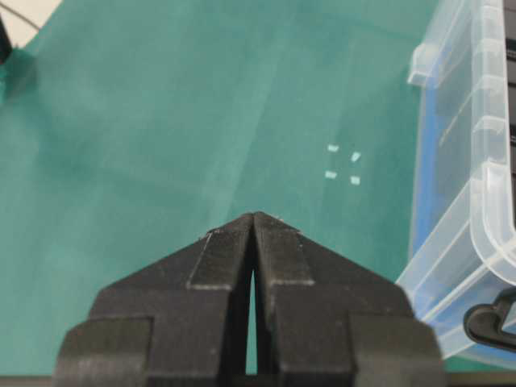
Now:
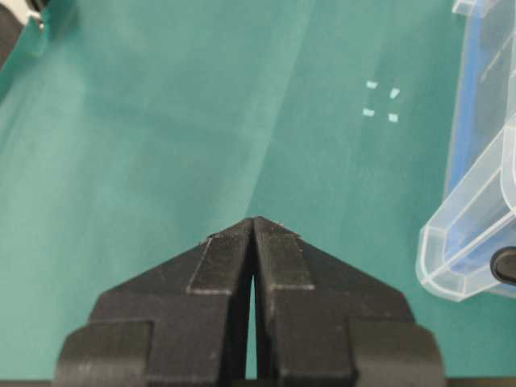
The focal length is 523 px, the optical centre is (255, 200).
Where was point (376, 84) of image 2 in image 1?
[337, 148]
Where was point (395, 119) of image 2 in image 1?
[357, 182]
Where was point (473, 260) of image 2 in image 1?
[442, 323]
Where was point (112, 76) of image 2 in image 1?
[69, 135]
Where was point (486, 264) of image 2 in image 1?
[457, 325]
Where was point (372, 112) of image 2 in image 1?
[334, 175]
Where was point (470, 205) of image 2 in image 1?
[438, 263]
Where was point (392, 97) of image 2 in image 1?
[353, 160]
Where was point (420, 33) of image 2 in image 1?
[378, 101]
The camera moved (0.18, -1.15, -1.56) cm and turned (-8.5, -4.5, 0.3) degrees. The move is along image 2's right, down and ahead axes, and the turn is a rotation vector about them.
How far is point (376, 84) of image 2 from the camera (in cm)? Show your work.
Same point in image 1: (337, 148)
Lens distortion: small
Without the rotation = (337, 148) rotated by (8.5, 4.5, -0.3) degrees = (382, 66)
Shift in y = 66 - 84 = -18 px
Pixels from centre = 66 - 200 = -134 px
Depth = (focal length · move down - pixels from centre · move ahead) / shift = (523 · (-1.15) - (-134) · (-1.56)) / (-18) = (-601.45 - 209.04) / (-18) = -810.49 / (-18) = 45.0 cm
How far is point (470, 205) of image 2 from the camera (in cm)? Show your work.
Same point in image 1: (438, 263)
Lens distortion: small
Without the rotation = (438, 263) rotated by (8.5, 4.5, -0.3) degrees = (484, 185)
Shift in y = 185 - 205 = -20 px
Pixels from centre = 185 - 200 = -15 px
Depth = (focal length · move down - pixels from centre · move ahead) / shift = (523 · (-1.15) - (-15) · (-1.56)) / (-20) = (-601.45 - 23.4) / (-20) = -624.85 / (-20) = 31.2 cm
